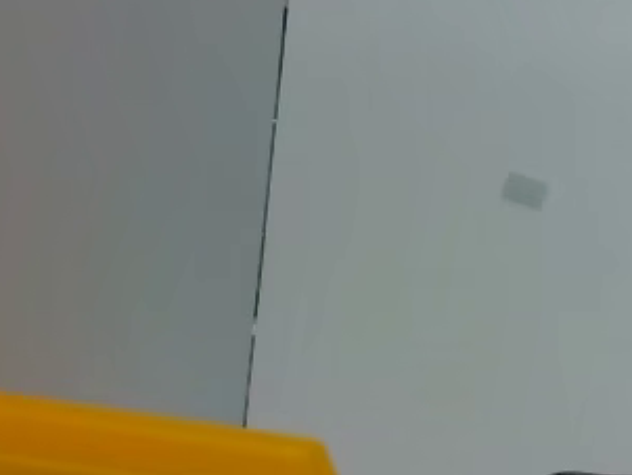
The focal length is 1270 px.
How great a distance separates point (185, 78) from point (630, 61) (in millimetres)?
306

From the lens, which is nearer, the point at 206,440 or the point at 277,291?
the point at 206,440

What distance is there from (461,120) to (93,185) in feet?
0.95

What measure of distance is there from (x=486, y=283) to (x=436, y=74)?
0.515ft

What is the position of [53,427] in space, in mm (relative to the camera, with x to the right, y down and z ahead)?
(-131, 95, 635)

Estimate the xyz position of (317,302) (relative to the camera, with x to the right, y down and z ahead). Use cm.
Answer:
(0.1, 4.9, 96.4)

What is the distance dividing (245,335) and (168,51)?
0.24 metres

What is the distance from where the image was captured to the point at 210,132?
89.3 cm

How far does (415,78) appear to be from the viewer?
3.076 ft

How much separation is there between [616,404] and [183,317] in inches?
12.12

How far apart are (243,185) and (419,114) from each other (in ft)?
0.46

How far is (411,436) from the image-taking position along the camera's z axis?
0.94 meters

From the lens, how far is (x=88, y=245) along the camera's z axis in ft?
2.54

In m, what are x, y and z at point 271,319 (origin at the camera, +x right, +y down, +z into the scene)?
(-0.035, 0.063, 0.977)

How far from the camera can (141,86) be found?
2.651 ft

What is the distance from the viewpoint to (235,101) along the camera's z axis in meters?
0.92

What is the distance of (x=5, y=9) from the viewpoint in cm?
68.6

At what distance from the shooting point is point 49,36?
0.72 m

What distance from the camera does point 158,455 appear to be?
2.027ft

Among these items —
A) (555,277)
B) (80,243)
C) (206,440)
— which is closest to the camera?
(206,440)

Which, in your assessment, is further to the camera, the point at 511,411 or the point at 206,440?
the point at 511,411

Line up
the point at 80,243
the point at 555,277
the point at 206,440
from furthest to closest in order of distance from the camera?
the point at 555,277 > the point at 80,243 > the point at 206,440
